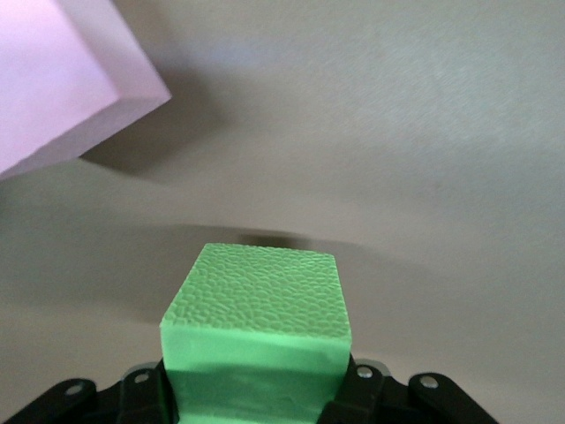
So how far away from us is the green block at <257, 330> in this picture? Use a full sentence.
From the lens, the green block at <257, 330> is about 10.8 cm away.
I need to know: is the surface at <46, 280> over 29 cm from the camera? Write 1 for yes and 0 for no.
0
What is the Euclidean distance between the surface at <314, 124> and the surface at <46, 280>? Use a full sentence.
The vector from the surface at <314, 124> to the surface at <46, 280> has a length of 17.7 cm.
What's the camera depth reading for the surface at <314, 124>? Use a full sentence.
The estimated depth of the surface at <314, 124> from the camera is 17.1 cm.
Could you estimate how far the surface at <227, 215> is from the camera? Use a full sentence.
From the viewpoint of this photo, the surface at <227, 215> is 18.6 cm away.
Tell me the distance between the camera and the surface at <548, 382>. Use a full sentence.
The camera is separated from the surface at <548, 382> by 23.1 cm.
